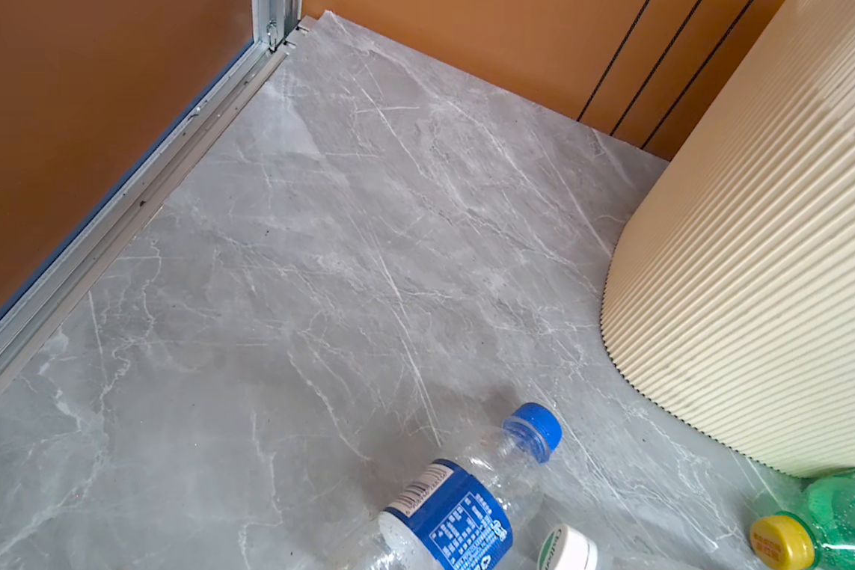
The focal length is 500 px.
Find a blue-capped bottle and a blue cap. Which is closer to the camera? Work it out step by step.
Blue-capped bottle: pixel (411, 564), depth ≈ 23.8 cm
Blue cap: pixel (535, 427), depth ≈ 29.2 cm
Depths: 23.8 < 29.2
Closer: blue-capped bottle
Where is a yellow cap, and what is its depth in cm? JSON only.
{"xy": [780, 539], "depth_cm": 30.4}
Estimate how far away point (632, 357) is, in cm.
36.6
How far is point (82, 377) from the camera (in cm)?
30.0
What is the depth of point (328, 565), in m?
0.278
